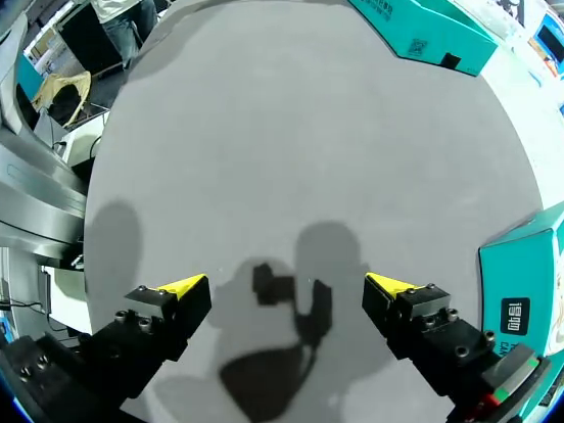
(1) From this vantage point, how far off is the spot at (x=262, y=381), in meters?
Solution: 0.197 meters
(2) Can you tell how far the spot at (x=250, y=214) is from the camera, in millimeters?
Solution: 250 millimeters
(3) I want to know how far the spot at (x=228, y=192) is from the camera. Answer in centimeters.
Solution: 25.8 centimeters
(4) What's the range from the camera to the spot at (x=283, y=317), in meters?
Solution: 0.219 meters
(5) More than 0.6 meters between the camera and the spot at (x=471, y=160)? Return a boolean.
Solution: False
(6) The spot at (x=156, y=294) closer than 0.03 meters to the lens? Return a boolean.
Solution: False
